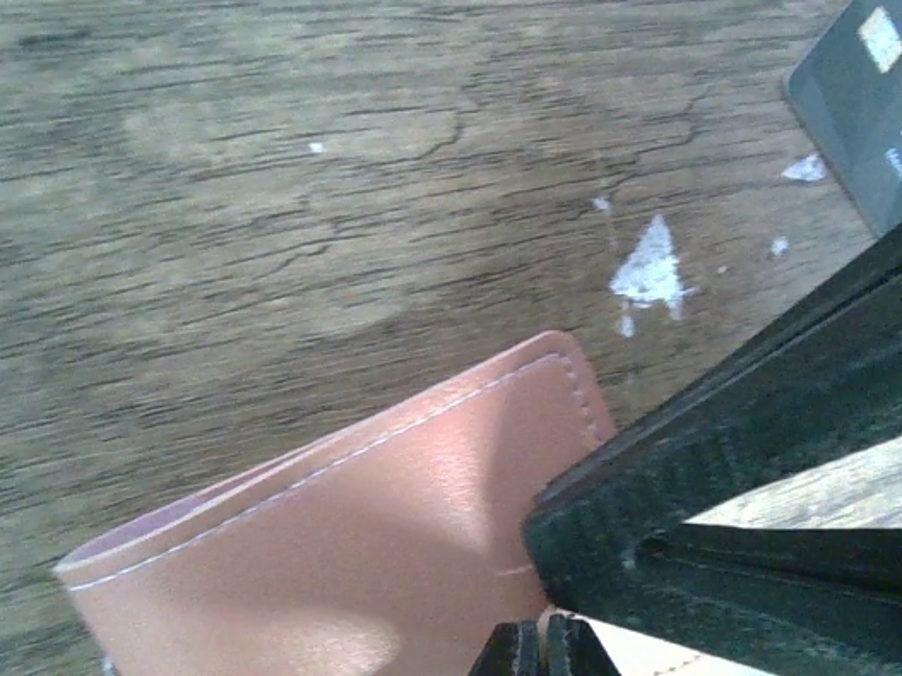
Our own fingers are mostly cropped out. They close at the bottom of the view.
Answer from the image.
Move the jaws to point at the white scuff at <647, 281>: how far each way?
=> right 19 mm, then up 42 mm
How far is the white scuff at <647, 281> in front of your fingers, counting only the direction they point?
=> ~51 mm
